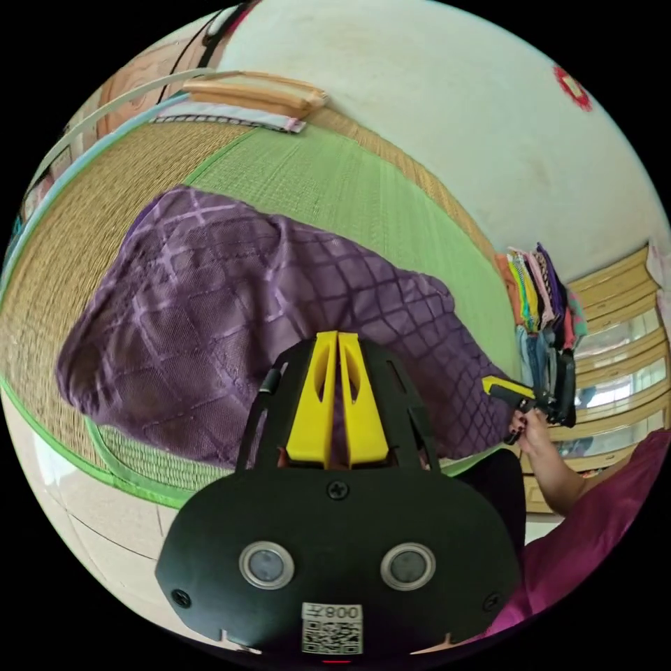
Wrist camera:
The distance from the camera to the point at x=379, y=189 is 49.1 centimetres.
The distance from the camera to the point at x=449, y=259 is 60.1 centimetres.
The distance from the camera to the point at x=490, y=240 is 117.8 centimetres.
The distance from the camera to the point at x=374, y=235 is 41.2 centimetres.
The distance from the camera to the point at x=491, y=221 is 103.7 centimetres.
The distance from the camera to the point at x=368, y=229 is 40.7 centimetres.
